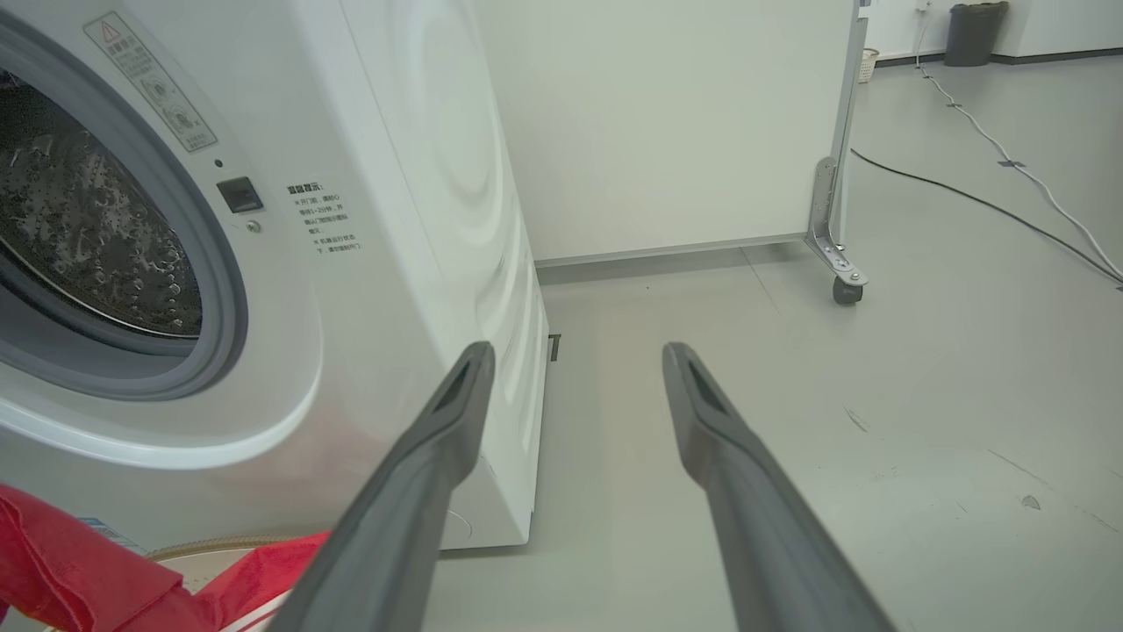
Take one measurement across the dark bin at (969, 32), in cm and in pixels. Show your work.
True size ≈ 21.1 cm
Edges: (949, 30), (997, 36)
Size in pixels = sqrt((997 - 949)^2 + (36 - 30)^2) = 48 px
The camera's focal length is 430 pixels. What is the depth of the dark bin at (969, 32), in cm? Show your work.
Depth = focal length * true size / size in pixels = 430 * 21.1 / 48 = 189.0 cm
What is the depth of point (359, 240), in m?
0.26
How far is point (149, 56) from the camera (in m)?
0.21
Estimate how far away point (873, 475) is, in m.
0.51
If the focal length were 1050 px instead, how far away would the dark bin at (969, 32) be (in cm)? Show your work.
Depth = focal length * true size / size in pixels = 1050 * 21.1 / 48 = 461.6 cm
